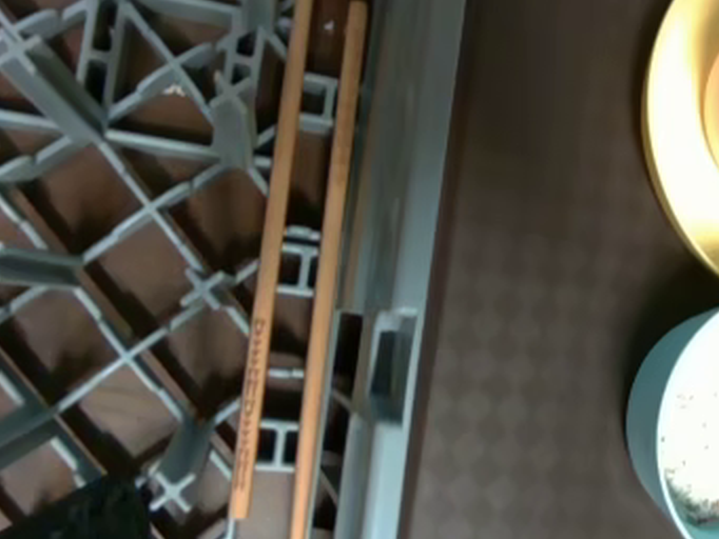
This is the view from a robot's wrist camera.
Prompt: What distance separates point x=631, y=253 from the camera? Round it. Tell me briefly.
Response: Roughly 0.30m from the viewpoint.

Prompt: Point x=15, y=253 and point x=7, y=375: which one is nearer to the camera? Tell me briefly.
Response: Point x=15, y=253 sits closer.

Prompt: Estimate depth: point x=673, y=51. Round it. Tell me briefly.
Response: I'd estimate 0.30m.

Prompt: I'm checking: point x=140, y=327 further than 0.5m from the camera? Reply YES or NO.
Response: NO

